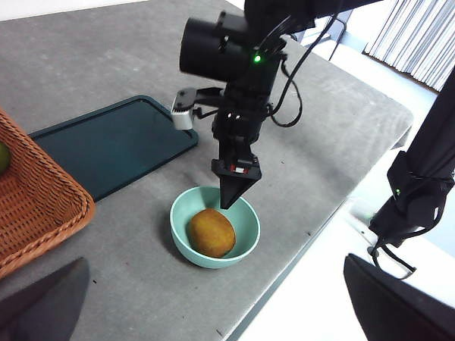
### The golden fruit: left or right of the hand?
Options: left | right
left

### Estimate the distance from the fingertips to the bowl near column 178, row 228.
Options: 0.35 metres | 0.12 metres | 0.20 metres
0.35 metres

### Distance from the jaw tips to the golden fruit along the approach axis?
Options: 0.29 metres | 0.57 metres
0.29 metres

